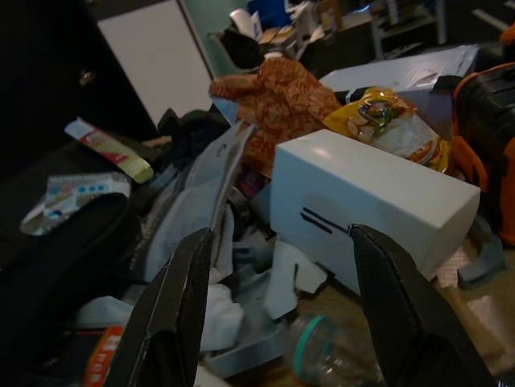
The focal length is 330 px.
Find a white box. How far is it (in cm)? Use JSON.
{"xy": [362, 201], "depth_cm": 15.3}
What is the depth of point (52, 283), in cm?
22.8
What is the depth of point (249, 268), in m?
0.230
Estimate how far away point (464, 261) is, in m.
0.187
